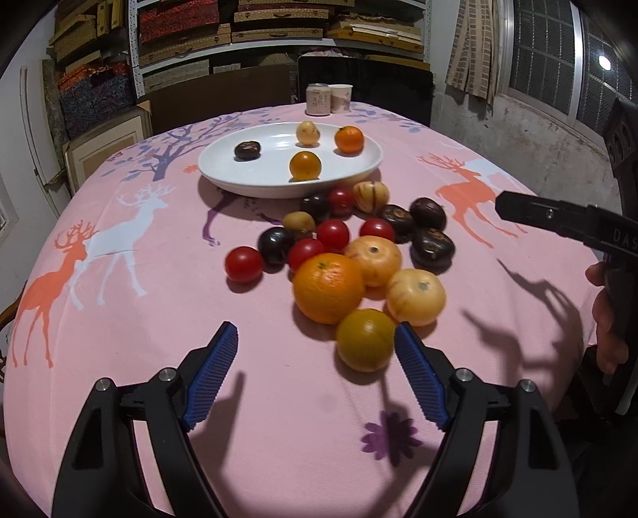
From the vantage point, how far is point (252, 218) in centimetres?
25.0

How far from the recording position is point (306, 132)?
35.3 centimetres

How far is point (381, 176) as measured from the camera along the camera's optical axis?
1.052 ft

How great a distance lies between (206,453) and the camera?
9.9 centimetres

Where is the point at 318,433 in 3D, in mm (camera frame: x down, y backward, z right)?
(95, -112, 1)

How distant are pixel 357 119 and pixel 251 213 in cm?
46.1

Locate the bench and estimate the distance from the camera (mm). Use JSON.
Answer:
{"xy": [120, 339], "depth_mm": 142}

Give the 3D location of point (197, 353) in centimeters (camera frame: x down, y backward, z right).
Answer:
(3.6, -8.5, -4.7)

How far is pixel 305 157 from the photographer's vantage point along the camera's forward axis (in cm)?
26.3

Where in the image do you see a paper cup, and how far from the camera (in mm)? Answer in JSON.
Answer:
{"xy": [341, 98], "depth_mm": 559}

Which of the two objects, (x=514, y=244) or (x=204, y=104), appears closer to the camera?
(x=514, y=244)

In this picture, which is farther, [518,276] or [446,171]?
[446,171]

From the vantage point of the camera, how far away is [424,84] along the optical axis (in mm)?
1272

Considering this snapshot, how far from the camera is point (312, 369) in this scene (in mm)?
142

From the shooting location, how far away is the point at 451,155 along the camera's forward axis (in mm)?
400

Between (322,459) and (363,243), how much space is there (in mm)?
148

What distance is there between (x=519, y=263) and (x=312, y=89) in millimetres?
600

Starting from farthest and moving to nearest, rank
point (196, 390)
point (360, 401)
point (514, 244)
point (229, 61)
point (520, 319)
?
point (229, 61)
point (514, 244)
point (520, 319)
point (360, 401)
point (196, 390)

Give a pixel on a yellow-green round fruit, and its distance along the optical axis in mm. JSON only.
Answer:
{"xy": [365, 339], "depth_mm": 125}

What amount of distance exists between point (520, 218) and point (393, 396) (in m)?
0.134
